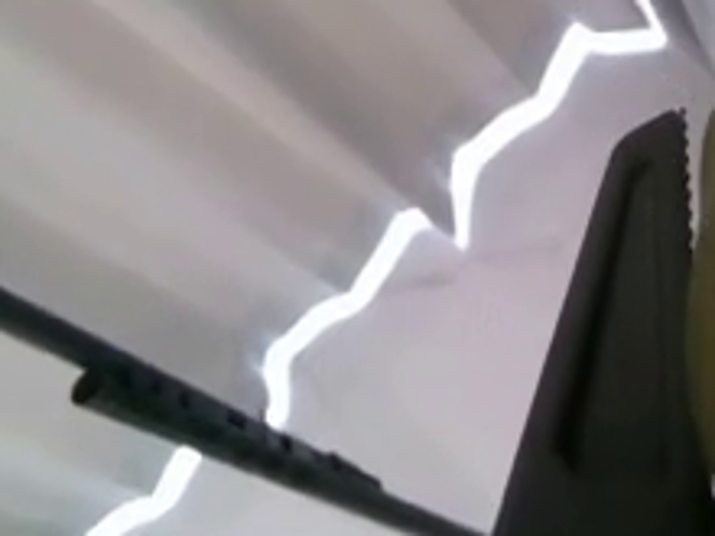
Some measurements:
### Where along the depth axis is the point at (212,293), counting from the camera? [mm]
Approximately 1585mm

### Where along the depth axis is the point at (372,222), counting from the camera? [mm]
Approximately 1622mm

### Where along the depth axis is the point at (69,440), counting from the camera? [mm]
Approximately 1603mm

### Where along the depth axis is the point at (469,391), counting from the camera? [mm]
Approximately 1470mm

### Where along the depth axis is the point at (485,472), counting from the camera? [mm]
Approximately 1391mm

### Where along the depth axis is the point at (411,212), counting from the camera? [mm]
Approximately 1613mm

